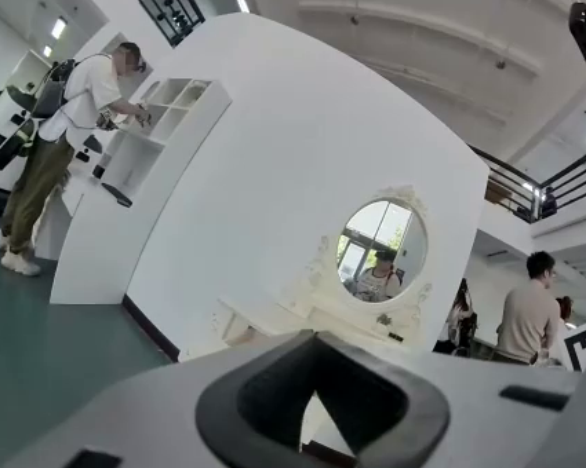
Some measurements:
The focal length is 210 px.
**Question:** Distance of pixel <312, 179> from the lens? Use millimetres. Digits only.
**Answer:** 1209

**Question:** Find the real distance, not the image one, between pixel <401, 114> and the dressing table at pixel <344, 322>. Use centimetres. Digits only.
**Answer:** 137.4

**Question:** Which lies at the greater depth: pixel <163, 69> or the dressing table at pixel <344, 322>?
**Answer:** pixel <163, 69>

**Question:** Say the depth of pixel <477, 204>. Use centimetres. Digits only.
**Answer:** 94.7

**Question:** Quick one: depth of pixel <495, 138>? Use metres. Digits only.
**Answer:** 3.919

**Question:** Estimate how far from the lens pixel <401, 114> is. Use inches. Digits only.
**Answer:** 46.7

